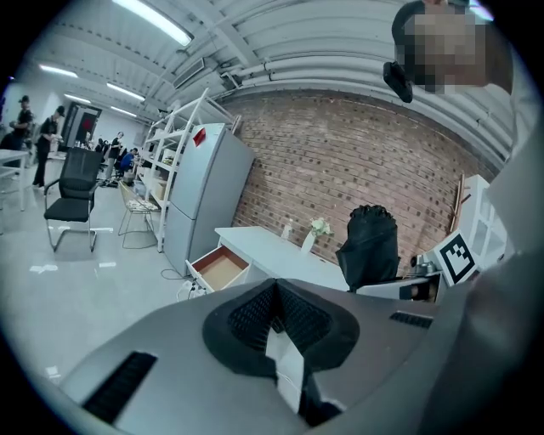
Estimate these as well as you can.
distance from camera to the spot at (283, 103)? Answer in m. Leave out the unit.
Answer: 1.302
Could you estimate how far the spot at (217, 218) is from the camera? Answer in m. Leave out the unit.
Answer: 1.250
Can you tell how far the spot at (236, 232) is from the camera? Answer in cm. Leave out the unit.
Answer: 96.1
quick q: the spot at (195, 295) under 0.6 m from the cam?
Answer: No
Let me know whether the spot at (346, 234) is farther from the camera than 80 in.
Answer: No
